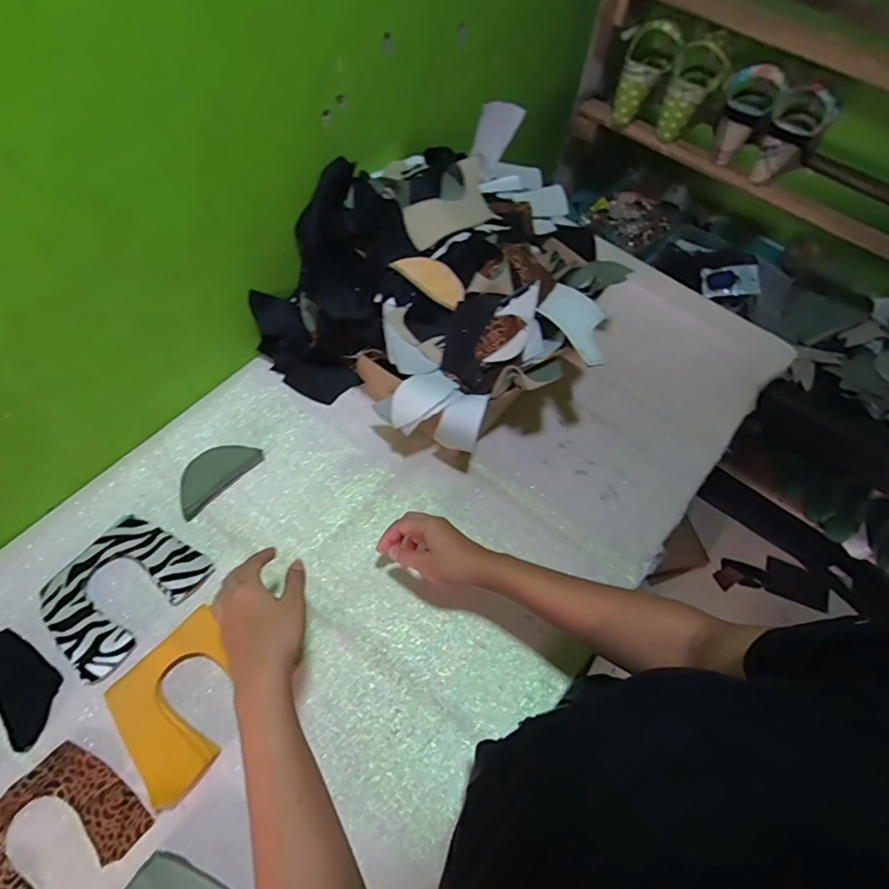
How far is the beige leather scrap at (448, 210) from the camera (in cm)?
64.5
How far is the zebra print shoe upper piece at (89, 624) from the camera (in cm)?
56.7
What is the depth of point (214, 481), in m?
0.634
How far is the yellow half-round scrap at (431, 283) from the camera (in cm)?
63.1
